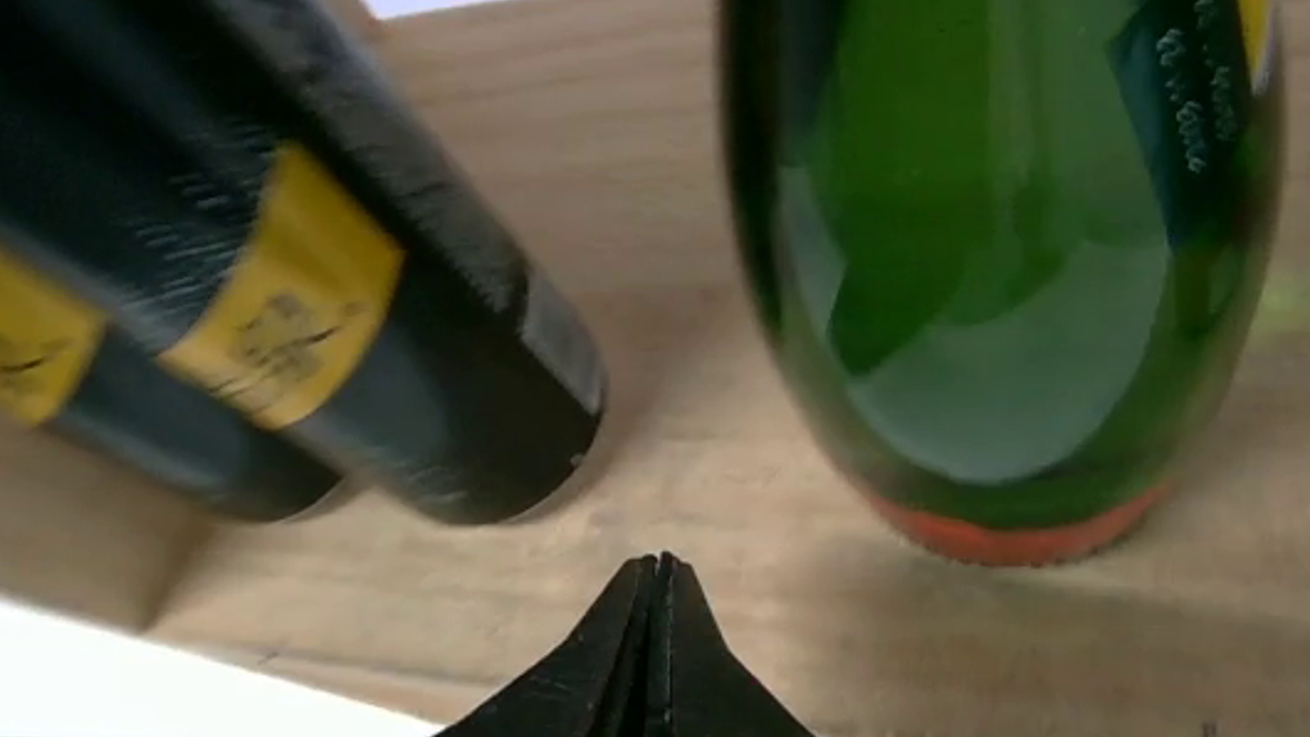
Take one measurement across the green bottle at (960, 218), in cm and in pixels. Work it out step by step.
Real size ≈ 6.0 cm
Edge pixels: (737, 218), (1274, 218)
Size in the image = 1274 - 737 = 537 px
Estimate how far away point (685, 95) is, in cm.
24.4
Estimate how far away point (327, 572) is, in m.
0.222
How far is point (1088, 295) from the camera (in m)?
0.103
